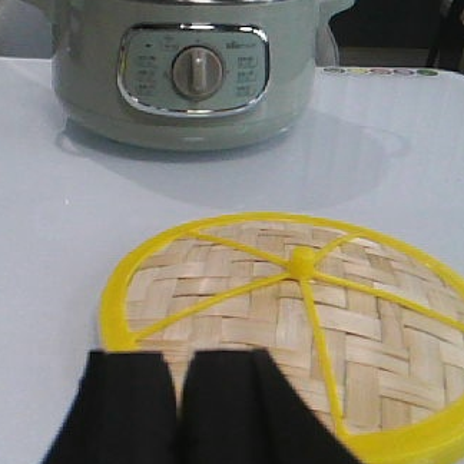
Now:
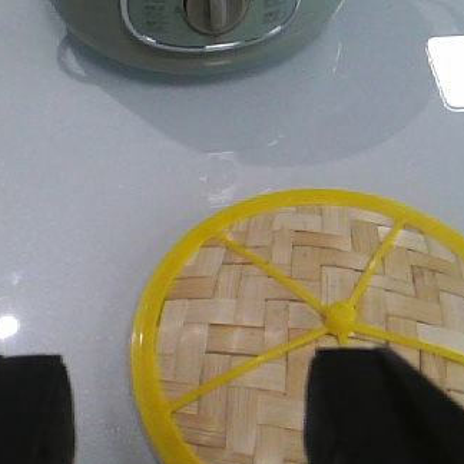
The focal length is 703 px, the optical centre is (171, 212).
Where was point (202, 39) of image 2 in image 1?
[185, 102]
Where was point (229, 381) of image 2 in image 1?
[195, 312]
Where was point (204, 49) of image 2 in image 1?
[186, 114]
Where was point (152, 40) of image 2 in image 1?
[143, 105]
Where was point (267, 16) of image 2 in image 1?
[239, 90]
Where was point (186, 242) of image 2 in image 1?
[160, 237]
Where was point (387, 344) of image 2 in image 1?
[345, 290]
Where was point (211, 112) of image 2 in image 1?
[188, 178]
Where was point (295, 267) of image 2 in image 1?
[260, 244]
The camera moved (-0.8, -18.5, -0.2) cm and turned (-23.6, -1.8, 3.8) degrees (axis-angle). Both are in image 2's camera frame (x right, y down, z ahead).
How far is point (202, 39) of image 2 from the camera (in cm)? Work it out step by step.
In image 1: (185, 102)
Lens distortion: small
Without the rotation = (185, 102) rotated by (23.6, 1.8, -3.8) degrees = (192, -238)
Parallax in y = -238 - 39 = -277 px
Pixels from centre = -238 - 212 = -450 px
Depth = (focal length × move down - pixels from centre × move ahead) / parallax = (703 × (-18.5) - (-450) × (-0.2)) / (-277) = (-13005.5 - 90) / (-277) = -13095.5 / (-277) = 47.3 cm
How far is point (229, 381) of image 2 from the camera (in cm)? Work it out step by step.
In image 1: (195, 312)
Lens distortion: small
Without the rotation = (195, 312) rotated by (23.6, 1.8, -3.8) degrees = (215, 14)
Parallax in y = 14 - 381 = -367 px
Pixels from centre = 14 - 212 = -198 px
Depth = (focal length × move down - pixels from centre × move ahead) / parallax = (703 × (-18.5) - (-198) × (-0.2)) / (-367) = (-13005.5 - 39.6) / (-367) = -13045.1 / (-367) = 35.5 cm
